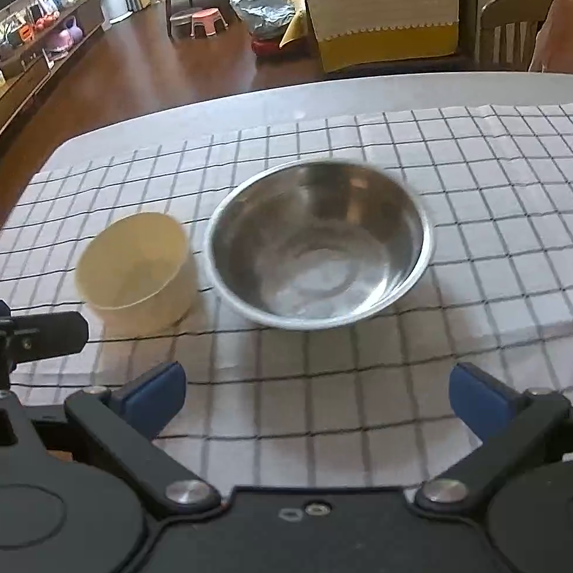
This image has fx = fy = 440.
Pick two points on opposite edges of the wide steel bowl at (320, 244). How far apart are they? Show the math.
True span ≈ 18.3 cm
Opposite edges: (206, 268), (429, 220)
Apparent span = √((429 − 206)² + (268 − 220)²) = 228 px
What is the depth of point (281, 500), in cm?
5.5
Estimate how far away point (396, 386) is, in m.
0.316
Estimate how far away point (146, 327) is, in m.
0.348
